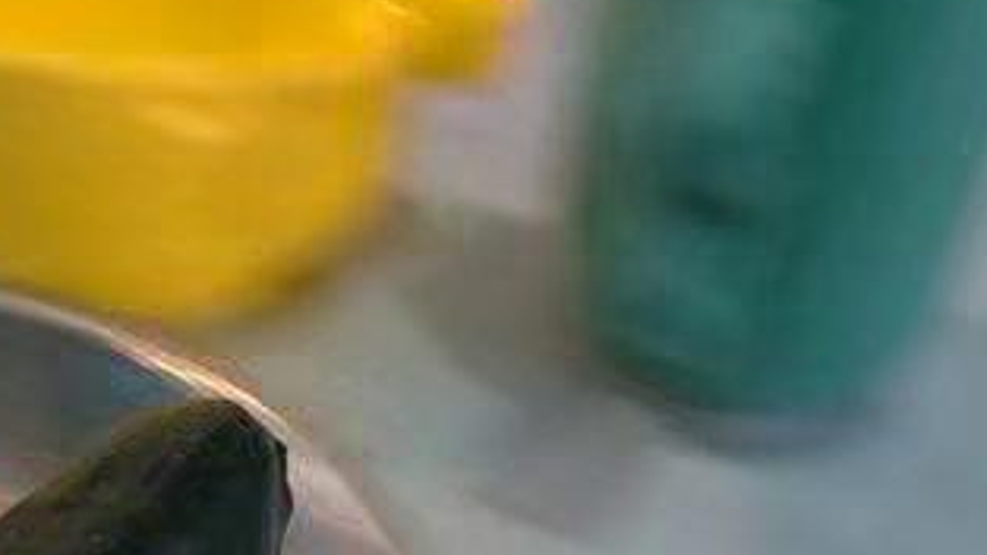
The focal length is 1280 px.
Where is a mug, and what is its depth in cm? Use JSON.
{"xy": [805, 108], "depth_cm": 18.7}
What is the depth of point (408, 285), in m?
0.259
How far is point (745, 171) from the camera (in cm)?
19.5
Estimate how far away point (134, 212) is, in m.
0.200
